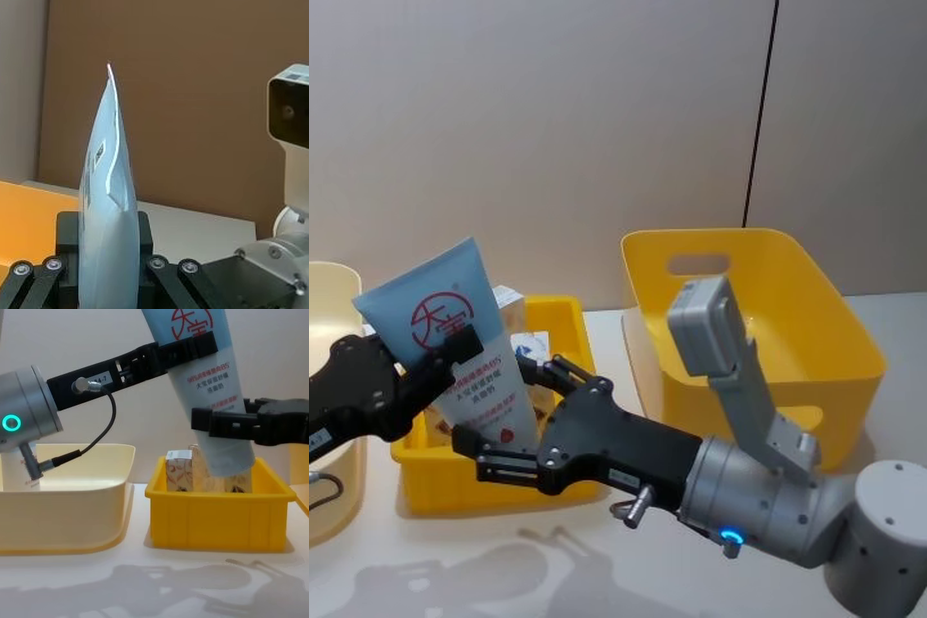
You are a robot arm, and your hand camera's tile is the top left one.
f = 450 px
What's the depth to the tube at <106, 207>? A rough figure will do. Tell me briefly.
Around 14 cm.
From the camera's point of view, which is nearer: point <178, 98> or point <306, 269>? Tell me briefly.
Point <306, 269>, it seems.
What distance separates point <38, 40> from the camera? A rough figure will do. Tell me briefly.
The camera is 94 cm from point <38, 40>.
